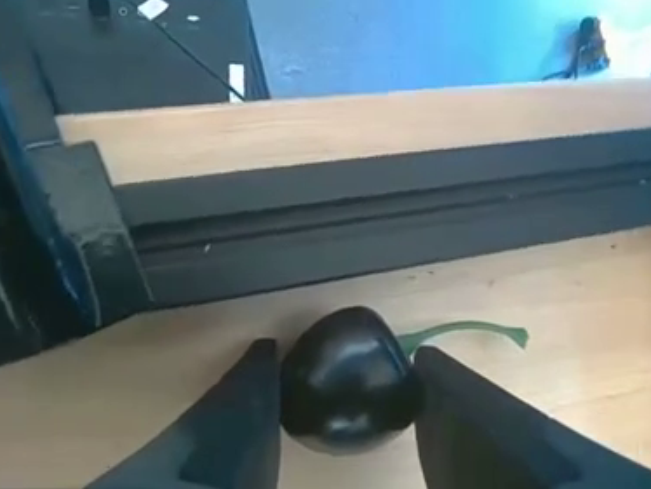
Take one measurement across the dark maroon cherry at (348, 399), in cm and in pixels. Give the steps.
Real size ≈ 2.2 cm
Opposite edges: (310, 328), (373, 444)
Size in pixels = sqrt((373 - 310)^2 + (444 - 328)^2) = 132 px
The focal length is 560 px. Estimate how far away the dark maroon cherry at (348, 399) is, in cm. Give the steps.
Distance from the camera = focal length * real size / size in pixels = 560 * 2.2 / 132 = 9.3 cm
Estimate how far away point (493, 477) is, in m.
0.072
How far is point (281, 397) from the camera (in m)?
0.077
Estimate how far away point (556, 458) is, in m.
0.061
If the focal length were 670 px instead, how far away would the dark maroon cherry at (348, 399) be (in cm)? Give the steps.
Distance from the camera = focal length * real size / size in pixels = 670 * 2.2 / 132 = 11.2 cm
